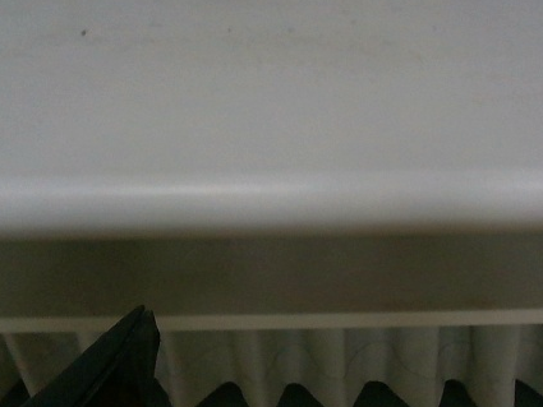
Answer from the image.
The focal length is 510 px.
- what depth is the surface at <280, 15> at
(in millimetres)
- 472 millimetres
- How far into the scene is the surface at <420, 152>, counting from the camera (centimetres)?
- 28 centimetres
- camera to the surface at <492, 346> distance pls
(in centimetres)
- 83 centimetres
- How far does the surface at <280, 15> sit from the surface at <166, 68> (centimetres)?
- 14 centimetres
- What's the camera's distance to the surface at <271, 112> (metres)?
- 0.33 metres
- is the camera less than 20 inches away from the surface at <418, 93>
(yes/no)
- yes
